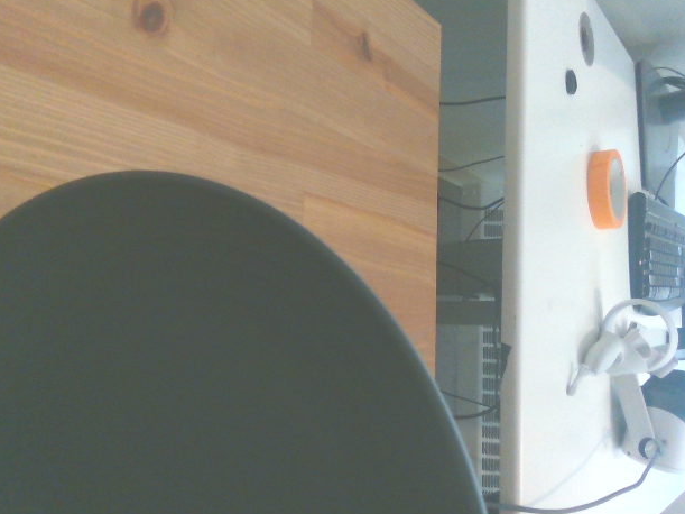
[request] Could you check if the spot at x=586, y=106 is closer to the camera than 60 cm?
(A) No
(B) Yes
[reply] (A)
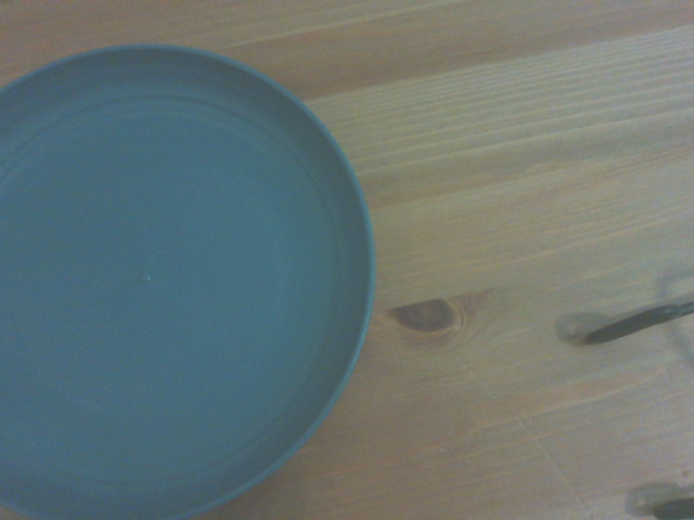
[request] Could you check if the spot at x=459, y=299 is closer to the camera than 40 cm?
(A) Yes
(B) No
[reply] (A)
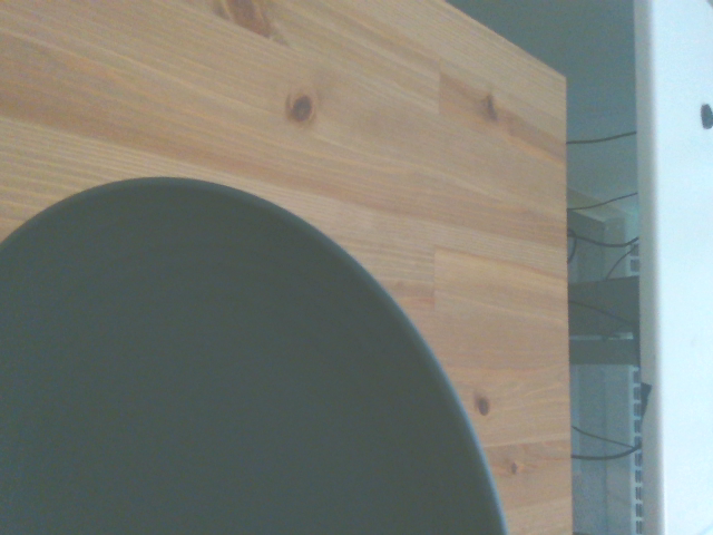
[request] Could you check if the tabletop at x=368, y=122 is closer to the camera than 18 cm?
(A) No
(B) Yes
[reply] (A)
